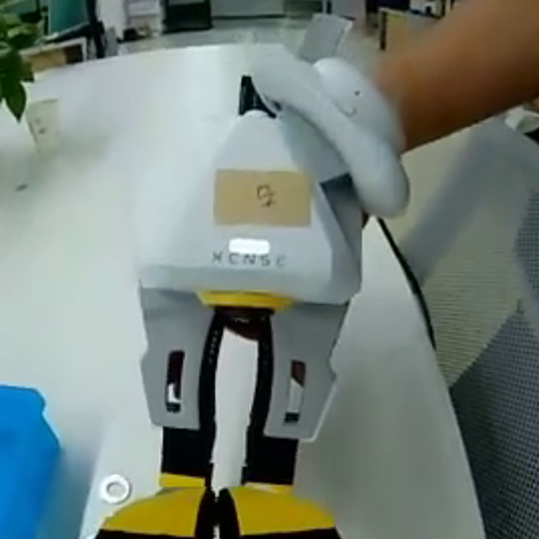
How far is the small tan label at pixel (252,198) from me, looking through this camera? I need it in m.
Approx. 0.105m

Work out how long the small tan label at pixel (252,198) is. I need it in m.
Approx. 0.024m

